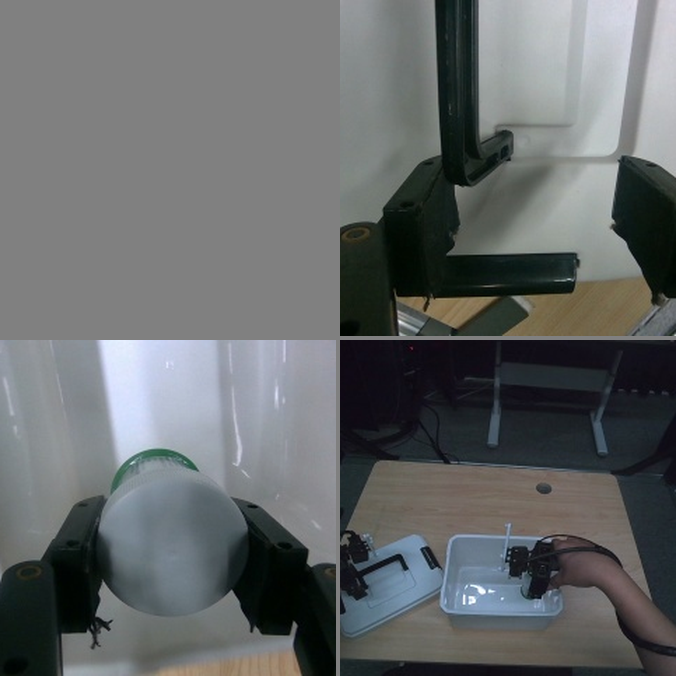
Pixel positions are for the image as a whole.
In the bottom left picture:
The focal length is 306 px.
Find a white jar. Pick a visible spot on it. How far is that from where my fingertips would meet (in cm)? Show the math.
Where the fingertips would meet: pixel (158, 525), depth ≈ 11.2 cm
White jar: pixel (172, 550), depth ≈ 8.3 cm
Forward = object depth - fingertip depth = 8.3 - 11.2 = -2.9 cm
Right of the fingertips ≈ 0.2 cm
Down from the fingertips ≈ 0.5 cm
Straight-line distance = sqrt(forward^2 + right^2 + down^2) = sqrt((-2.9)^2 + 0.2^2 + 0.5^2) = 2.9 cm
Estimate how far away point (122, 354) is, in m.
0.198
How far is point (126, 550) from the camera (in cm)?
8.3
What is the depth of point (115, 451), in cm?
21.8
